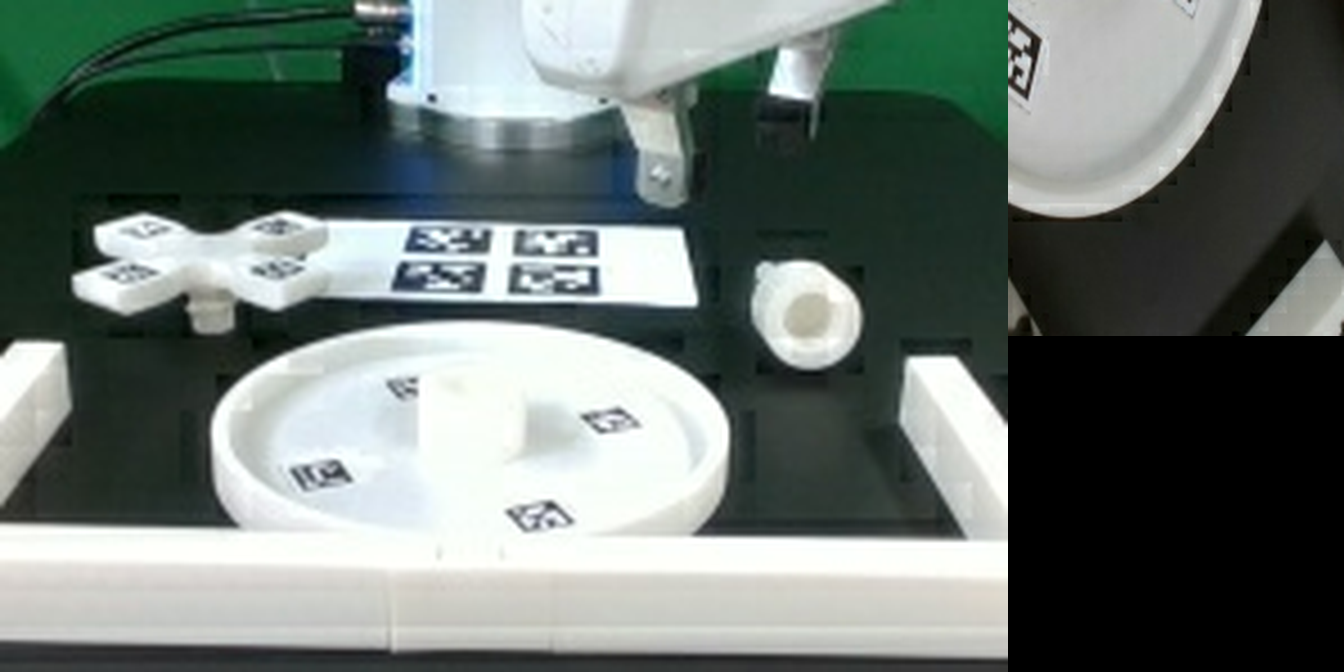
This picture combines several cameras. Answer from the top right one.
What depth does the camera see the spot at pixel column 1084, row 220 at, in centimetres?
20.2 cm
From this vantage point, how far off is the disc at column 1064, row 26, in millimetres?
179 mm
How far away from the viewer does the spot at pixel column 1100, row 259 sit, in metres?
0.206 m
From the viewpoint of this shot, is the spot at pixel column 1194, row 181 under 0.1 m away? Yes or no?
No
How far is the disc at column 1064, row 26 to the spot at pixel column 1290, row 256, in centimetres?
14.5 cm
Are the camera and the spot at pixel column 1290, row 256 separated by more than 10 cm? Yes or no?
Yes
